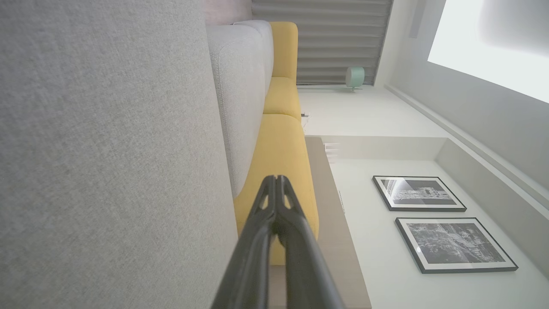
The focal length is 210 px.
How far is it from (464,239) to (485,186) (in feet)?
2.006

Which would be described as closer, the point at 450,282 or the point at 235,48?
the point at 235,48

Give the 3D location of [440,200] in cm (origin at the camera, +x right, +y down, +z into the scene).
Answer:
(135.4, 29.4, 167.8)

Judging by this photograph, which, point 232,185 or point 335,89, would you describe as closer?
point 232,185

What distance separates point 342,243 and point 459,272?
80.5cm

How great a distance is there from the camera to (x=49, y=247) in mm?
114

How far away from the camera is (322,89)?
11.219 feet

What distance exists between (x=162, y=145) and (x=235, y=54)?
0.551 meters

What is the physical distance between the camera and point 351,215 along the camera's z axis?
5.243 feet

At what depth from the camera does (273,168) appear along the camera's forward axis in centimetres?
108.5

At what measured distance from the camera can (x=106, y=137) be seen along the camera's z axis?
0.485 ft

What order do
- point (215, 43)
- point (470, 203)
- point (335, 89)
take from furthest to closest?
point (335, 89) > point (470, 203) > point (215, 43)

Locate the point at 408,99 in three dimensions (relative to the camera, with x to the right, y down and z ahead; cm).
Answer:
(189.1, -91.4, 293.0)

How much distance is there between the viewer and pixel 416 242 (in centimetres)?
136.5

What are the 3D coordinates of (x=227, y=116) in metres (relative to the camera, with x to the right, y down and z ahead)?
(-0.139, -0.143, 0.628)

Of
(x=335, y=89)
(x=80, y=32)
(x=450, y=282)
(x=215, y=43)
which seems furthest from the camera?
(x=335, y=89)

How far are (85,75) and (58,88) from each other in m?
0.021

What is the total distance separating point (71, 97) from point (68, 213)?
7.1 centimetres

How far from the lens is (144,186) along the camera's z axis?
190mm

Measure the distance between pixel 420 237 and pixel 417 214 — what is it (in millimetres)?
240

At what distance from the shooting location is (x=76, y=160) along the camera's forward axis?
12.7 cm

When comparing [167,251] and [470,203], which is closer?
[167,251]

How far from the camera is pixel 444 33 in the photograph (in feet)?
7.516
